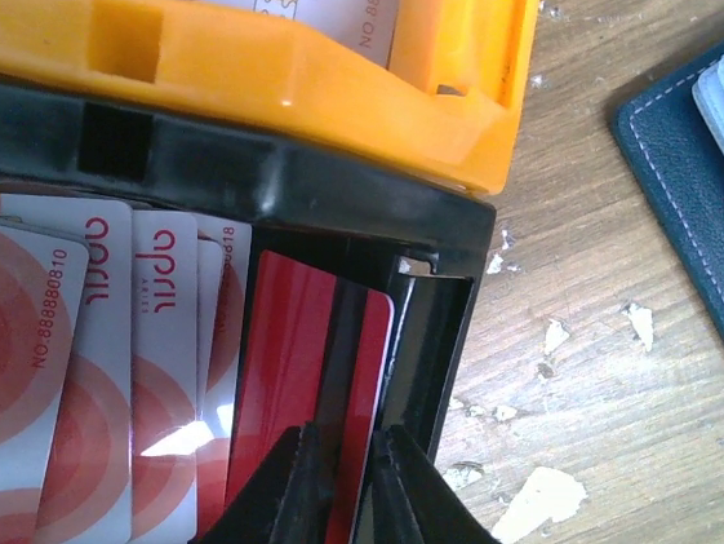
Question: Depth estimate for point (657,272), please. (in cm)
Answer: It's roughly 14.0 cm from the lens.

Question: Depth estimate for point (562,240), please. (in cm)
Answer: It's roughly 13.7 cm from the lens.

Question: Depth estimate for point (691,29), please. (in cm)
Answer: It's roughly 13.2 cm from the lens.

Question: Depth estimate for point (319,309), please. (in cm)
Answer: It's roughly 9.9 cm from the lens.

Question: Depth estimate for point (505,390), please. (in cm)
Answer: It's roughly 14.1 cm from the lens.

